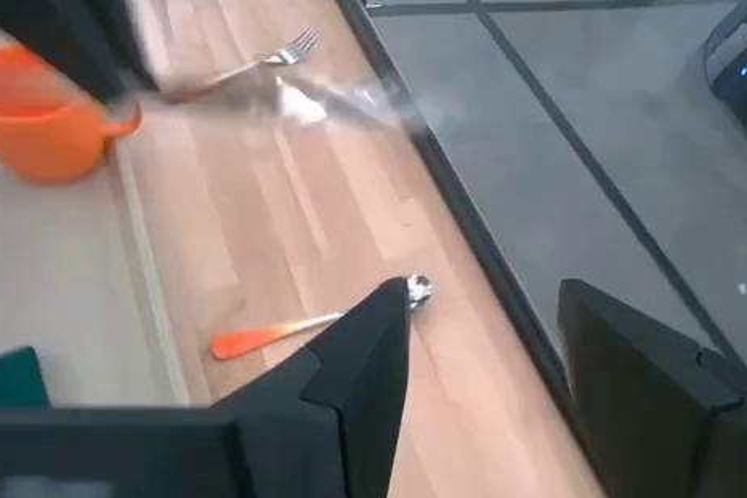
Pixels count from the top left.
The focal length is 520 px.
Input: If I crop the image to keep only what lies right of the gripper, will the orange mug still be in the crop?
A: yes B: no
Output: B
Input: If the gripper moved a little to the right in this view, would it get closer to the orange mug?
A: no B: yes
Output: A
